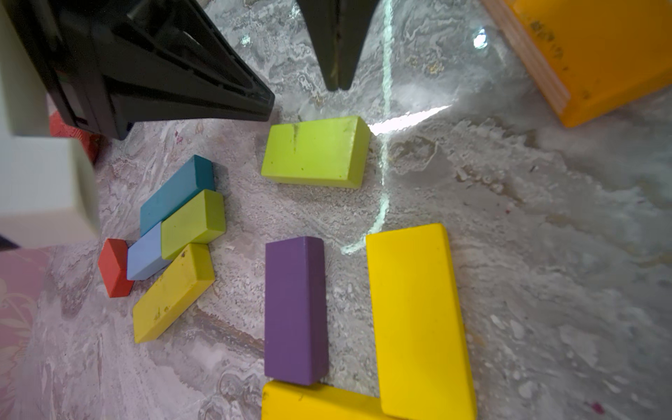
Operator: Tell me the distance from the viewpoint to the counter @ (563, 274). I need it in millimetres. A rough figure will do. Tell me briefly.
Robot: 76mm.
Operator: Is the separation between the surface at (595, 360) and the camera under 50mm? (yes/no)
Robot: no
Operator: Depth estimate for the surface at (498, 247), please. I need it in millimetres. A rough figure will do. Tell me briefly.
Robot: About 86mm from the camera.
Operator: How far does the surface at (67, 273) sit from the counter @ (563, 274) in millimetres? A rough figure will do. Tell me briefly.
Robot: About 554mm, straight-line.
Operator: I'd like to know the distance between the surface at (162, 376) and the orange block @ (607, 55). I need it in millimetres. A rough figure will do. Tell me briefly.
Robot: 292mm or so.
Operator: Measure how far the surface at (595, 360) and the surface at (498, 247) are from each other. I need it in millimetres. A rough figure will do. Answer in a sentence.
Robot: I get 38mm.
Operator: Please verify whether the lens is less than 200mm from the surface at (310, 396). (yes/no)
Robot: yes
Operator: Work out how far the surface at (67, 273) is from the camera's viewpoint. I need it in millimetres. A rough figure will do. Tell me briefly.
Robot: Around 350mm.
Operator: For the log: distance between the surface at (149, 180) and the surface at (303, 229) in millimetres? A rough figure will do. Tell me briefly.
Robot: approx 228mm
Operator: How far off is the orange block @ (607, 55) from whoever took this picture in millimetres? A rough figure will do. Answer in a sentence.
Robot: The depth is 70mm.
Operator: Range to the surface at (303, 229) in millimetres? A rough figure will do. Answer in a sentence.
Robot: It's about 134mm away.
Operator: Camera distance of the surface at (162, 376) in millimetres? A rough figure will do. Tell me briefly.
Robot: 181mm or so.
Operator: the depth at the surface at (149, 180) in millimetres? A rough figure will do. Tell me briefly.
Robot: 257mm from the camera.
